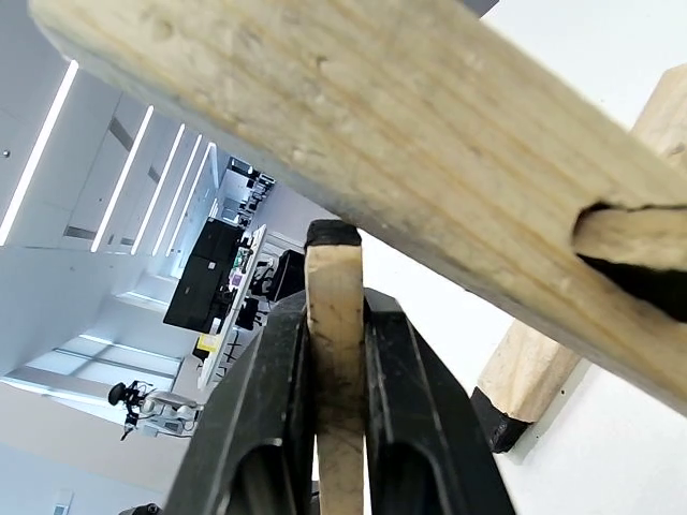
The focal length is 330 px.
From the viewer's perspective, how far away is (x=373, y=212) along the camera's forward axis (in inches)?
2.45

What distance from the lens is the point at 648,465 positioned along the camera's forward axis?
5.90 inches

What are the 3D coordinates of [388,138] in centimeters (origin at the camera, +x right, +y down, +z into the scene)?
(0.8, -2.5, 5.9)

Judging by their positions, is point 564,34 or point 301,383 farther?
point 564,34

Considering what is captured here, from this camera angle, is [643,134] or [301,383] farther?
[643,134]

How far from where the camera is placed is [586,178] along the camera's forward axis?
0.063m

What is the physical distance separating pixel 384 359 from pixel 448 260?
2.3cm

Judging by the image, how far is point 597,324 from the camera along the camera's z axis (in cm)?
6.6

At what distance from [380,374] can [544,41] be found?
397mm

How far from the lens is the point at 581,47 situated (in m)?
0.267

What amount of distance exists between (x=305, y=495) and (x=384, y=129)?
0.224ft

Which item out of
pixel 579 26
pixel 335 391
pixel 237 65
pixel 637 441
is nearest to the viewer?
pixel 237 65

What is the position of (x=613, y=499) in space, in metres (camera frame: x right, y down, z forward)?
(0.133, 0.109, 0.157)

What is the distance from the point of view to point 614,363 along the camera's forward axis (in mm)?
72

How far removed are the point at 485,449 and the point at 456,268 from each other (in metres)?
0.032

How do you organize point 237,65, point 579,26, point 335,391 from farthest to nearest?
point 579,26 → point 335,391 → point 237,65

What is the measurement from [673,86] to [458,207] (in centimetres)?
20.9

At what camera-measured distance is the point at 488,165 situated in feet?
0.202

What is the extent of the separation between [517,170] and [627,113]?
234 mm

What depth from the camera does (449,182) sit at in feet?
0.198

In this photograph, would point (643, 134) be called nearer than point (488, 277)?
No

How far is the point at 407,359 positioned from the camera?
0.208ft

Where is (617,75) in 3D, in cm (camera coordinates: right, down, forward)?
(19.7, -14.3, 22.8)
